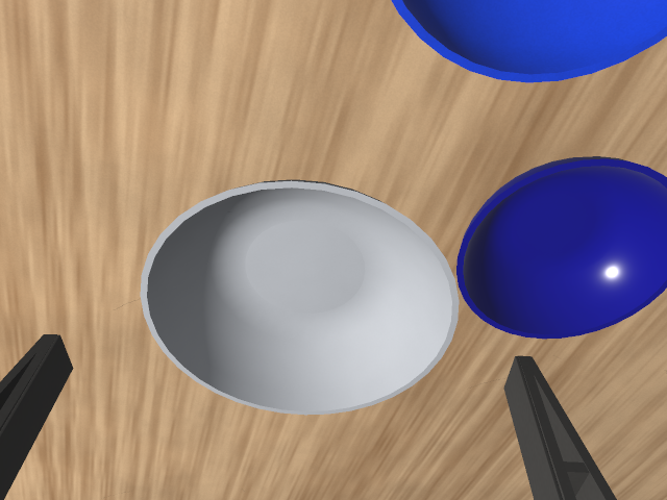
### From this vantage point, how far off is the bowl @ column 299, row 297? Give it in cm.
29.3 centimeters

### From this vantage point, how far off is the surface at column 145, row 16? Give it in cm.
21.1 centimeters

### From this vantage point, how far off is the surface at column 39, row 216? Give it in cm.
27.0 centimeters

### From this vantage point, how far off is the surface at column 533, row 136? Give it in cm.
23.7 centimeters

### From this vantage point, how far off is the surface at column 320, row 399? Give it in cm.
29.7 centimeters

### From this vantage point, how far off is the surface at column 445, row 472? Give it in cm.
39.8 centimeters

